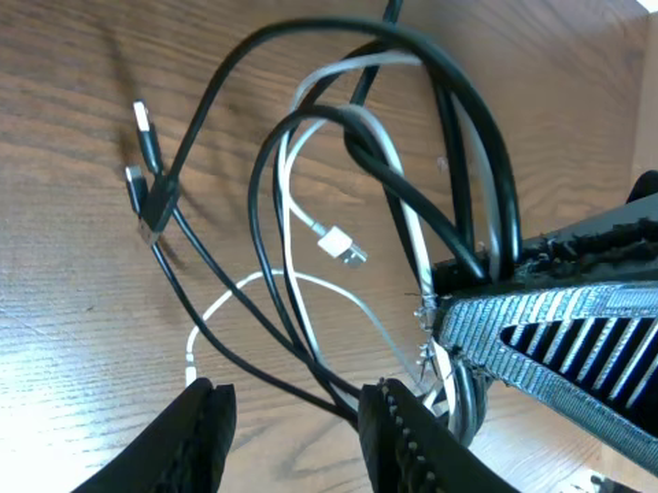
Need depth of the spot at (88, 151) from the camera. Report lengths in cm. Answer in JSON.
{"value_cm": 24.7}
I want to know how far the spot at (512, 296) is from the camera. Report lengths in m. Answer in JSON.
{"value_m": 0.107}
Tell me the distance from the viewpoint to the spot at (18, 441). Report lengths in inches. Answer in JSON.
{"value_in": 9.4}
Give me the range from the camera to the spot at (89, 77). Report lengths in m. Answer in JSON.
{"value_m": 0.244}
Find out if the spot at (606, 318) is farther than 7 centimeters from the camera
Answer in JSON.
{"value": true}
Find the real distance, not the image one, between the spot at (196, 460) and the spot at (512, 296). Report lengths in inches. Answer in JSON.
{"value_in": 3.0}
